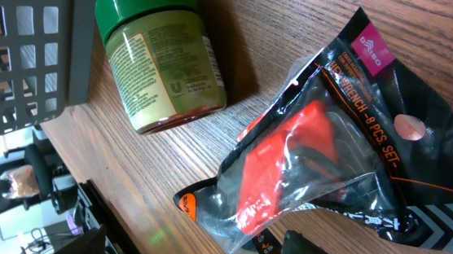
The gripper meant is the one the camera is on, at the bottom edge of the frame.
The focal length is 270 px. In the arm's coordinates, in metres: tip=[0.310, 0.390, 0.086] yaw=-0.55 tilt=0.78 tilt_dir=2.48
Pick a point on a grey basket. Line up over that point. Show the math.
Grey basket: pixel (12, 44)
Going straight down, the gripper lands at: (248, 203)
Gap right in the picture: about -0.241 m
Gap up in the picture: about 0.070 m
Picture right, in the arm's axes = (cos(yaw), sin(yaw)) = (cos(-0.55), sin(-0.55)) = (0.853, -0.523)
Picture up, in the arm's axes = (-sin(yaw), cos(yaw)) = (0.523, 0.853)
Move = gap right * picture right + gap up * picture up = -0.241 * (0.853, -0.523) + 0.070 * (0.523, 0.853) = (-0.169, 0.186) m
Goal = tip + move = (0.310, 0.390) + (-0.169, 0.186) = (0.141, 0.576) m
Distance to move = sqrt((-0.169)^2 + 0.186^2) = 0.251 m
Lined up already (within 0.02 m)? 0.251 >= 0.02, so no
